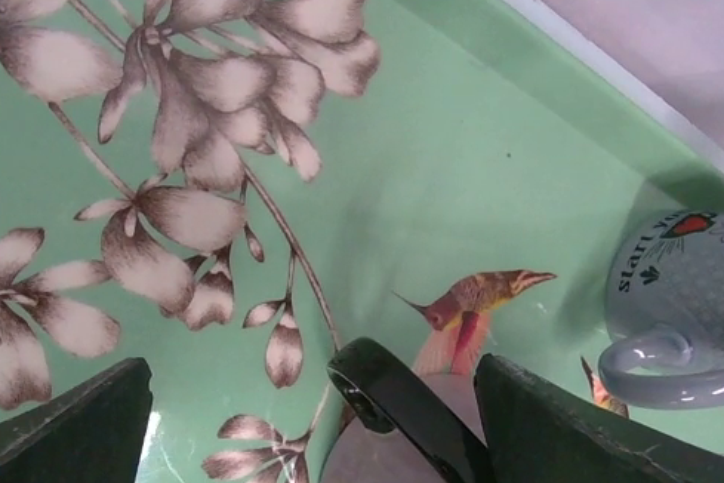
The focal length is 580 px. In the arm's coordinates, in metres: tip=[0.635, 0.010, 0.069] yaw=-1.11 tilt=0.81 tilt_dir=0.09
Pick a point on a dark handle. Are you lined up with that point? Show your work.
Dark handle: at (379, 387)
Going straight down, the gripper lands at: (268, 336)
Error right in the image ≈ 0.014 m
Error up in the image ≈ -0.005 m
Image right, in the arm's axes = (cos(yaw), sin(yaw)) = (cos(-1.11), sin(-1.11)) = (0.445, -0.896)
Image up, in the arm's axes = (-sin(yaw), cos(yaw)) = (0.896, 0.445)
Move = error right · image right + error up · image up = 0.014 · (0.445, -0.896) + (-0.005) · (0.896, 0.445) = (0.002, -0.015) m
Goal = tip + move = (0.635, 0.010) + (0.002, -0.015) = (0.637, -0.005) m
Length of the move = √(0.002² + (-0.015)²) = 0.015 m
Lined up (within 0.02 m)? 0.015 < 0.02, so yes
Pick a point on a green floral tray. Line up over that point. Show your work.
Green floral tray: at (179, 156)
Going straight down, the gripper lands at: (268, 336)
Error right in the image ≈ -0.026 m
Error up in the image ≈ 0.055 m
Image right, in the arm's axes = (cos(yaw), sin(yaw)) = (cos(-1.11), sin(-1.11)) = (0.445, -0.896)
Image up, in the arm's axes = (-sin(yaw), cos(yaw)) = (0.896, 0.445)
Move = error right · image right + error up · image up = -0.026 · (0.445, -0.896) + 0.055 · (0.896, 0.445) = (0.038, 0.048) m
Goal = tip + move = (0.635, 0.010) + (0.038, 0.048) = (0.673, 0.058) m
Length of the move = √(0.038² + 0.048²) = 0.061 m
Lined up already (within 0.02 m)? 0.061 ≥ 0.02, so no
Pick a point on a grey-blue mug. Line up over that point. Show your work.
Grey-blue mug: at (696, 279)
Going straight down, the gripper lands at: (268, 336)
Error right in the image ≈ 0.148 m
Error up in the image ≈ 0.015 m
Image right, in the arm's axes = (cos(yaw), sin(yaw)) = (cos(-1.11), sin(-1.11)) = (0.445, -0.896)
Image up, in the arm's axes = (-sin(yaw), cos(yaw)) = (0.896, 0.445)
Move = error right · image right + error up · image up = 0.148 · (0.445, -0.896) + 0.015 · (0.896, 0.445) = (0.079, -0.126) m
Goal = tip + move = (0.635, 0.010) + (0.079, -0.126) = (0.714, -0.116) m
Length of the move = √(0.079² + (-0.126)²) = 0.149 m
Lined up already (within 0.02 m)? 0.149 ≥ 0.02, so no
